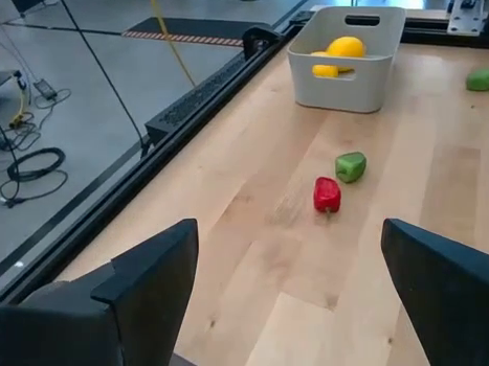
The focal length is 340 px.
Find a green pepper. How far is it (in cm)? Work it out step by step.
Pixel: (352, 161)
Opposite edges: (335, 167), (365, 167)
Apparent size = 365 - 335 = 30 px
Real size ≈ 3.4 cm
Distance from the camera = focal length · real size / apparent size = 340 · 3.4 / 30 = 38.5 cm
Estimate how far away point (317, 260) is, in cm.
31.1
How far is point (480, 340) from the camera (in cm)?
6.6
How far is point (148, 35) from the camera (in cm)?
344.3
